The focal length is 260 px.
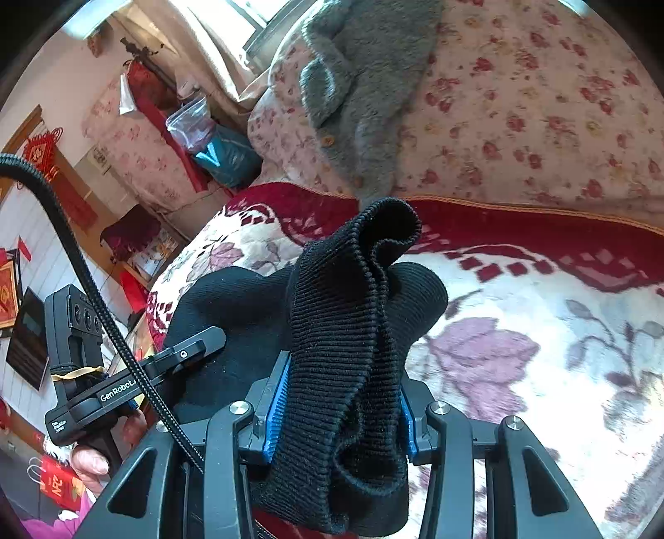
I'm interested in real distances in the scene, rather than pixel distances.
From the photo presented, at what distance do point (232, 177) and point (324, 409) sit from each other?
43.12 inches

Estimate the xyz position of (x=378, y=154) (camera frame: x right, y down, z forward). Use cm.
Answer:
(7.3, -23.1, 37.3)

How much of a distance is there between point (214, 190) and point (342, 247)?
1365mm

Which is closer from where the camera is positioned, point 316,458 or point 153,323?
point 316,458

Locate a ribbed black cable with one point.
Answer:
(83, 270)

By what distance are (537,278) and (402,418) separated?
0.724ft

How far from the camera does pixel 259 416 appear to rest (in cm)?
7.4

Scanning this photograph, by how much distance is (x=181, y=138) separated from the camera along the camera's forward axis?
67.4 cm

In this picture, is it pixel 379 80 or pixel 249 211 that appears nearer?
pixel 379 80

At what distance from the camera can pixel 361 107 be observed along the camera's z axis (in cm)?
34.9

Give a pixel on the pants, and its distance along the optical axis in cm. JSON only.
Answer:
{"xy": [353, 324], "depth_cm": 8.6}

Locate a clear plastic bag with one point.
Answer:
(191, 124)

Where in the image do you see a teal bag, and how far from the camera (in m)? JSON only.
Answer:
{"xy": [226, 155], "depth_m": 0.824}

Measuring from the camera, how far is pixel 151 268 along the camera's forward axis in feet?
3.829

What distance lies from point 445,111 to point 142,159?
1.554 meters

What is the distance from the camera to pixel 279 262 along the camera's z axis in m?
0.509

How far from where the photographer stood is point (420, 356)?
0.211 m

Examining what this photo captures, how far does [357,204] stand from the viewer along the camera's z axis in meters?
0.471

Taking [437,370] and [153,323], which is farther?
[153,323]

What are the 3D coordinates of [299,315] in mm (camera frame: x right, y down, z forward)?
(-14, 9, 102)

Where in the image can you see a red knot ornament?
(42, 153)

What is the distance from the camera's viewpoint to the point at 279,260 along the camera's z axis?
0.511m
